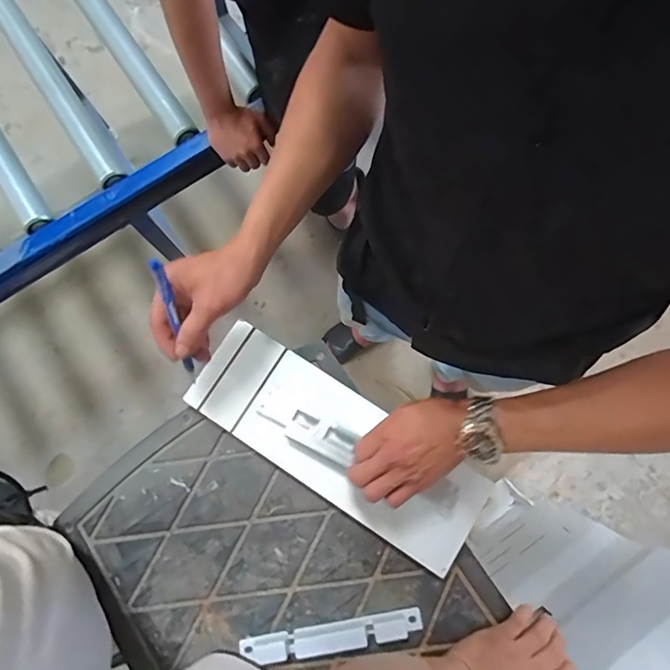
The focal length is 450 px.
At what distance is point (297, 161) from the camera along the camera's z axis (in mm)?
445

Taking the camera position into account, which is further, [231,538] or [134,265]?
[134,265]

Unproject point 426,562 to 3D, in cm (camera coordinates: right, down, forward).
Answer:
(10.5, 26.2, 51.8)

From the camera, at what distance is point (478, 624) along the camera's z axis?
1.705ft

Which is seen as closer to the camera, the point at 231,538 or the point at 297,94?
the point at 297,94

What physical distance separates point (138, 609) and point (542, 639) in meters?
0.470

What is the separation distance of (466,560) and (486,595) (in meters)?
0.043

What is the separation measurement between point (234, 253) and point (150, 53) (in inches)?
60.95

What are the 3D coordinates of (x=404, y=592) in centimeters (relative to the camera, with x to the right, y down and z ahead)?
(8.2, 30.4, 53.2)

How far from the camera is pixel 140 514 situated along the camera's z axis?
551mm

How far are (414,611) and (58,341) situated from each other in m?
1.314

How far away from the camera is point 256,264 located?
1.471 ft

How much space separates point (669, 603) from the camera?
23.45 inches

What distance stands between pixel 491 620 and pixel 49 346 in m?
1.374

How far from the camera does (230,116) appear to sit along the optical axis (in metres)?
0.828

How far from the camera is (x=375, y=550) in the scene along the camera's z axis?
543 millimetres

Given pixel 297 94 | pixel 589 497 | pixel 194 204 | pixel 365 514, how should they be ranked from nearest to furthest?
pixel 297 94, pixel 365 514, pixel 589 497, pixel 194 204

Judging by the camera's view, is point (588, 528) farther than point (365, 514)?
Yes

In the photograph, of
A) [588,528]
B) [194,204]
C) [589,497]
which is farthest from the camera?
[194,204]

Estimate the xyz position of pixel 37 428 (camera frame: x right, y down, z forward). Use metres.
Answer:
(-0.882, 0.277, 1.336)

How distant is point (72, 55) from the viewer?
1548mm

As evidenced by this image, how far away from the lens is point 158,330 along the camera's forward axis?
1.465ft

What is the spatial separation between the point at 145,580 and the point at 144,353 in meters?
1.056
